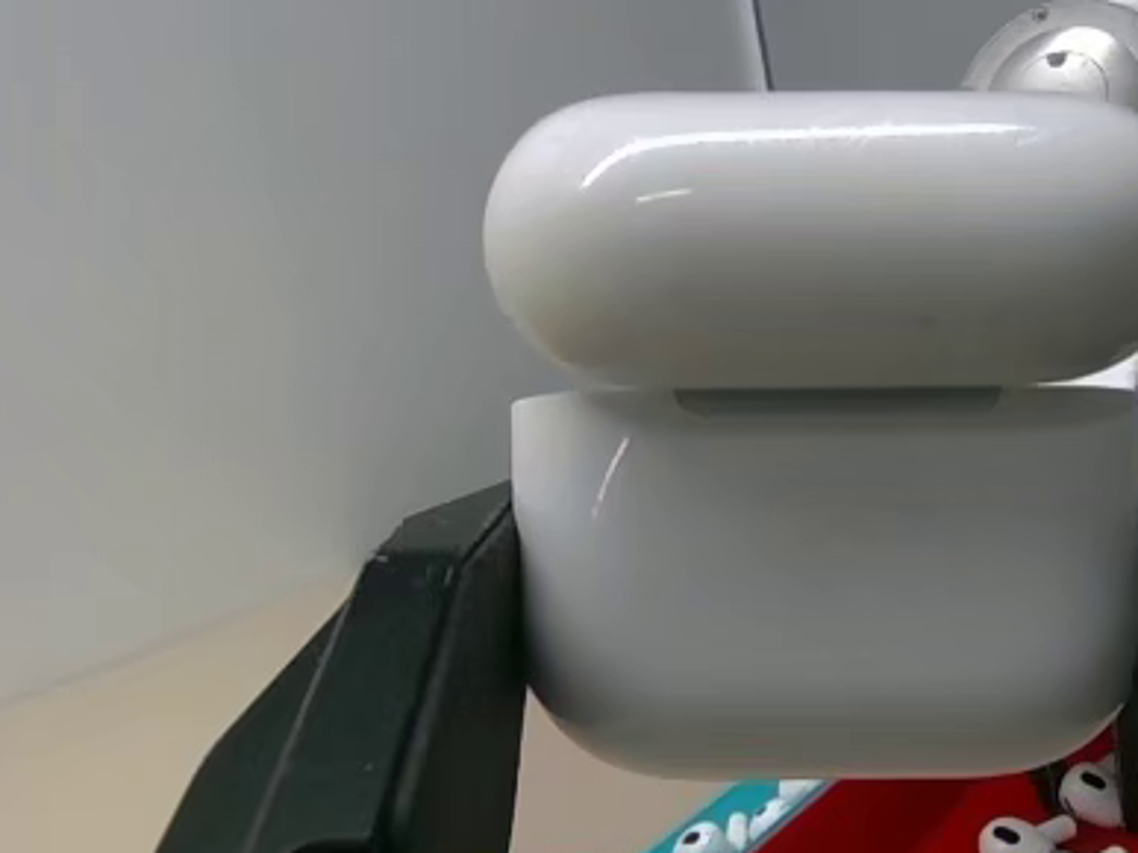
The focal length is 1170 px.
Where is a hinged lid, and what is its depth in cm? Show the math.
Pixel: (845, 236)
Endpoints: (839, 91), (843, 388)
Span in the image = sqrt((843 - 839)**2 + (388 - 91)**2) = 297 px
Physical span ~ 2.0 cm
Distance from the camera = focal length * physical span / span in the image = 1170 * 2.0 / 297 = 7.9 cm
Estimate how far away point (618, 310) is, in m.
0.076
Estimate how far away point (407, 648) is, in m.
0.070
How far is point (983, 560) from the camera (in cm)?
8.5
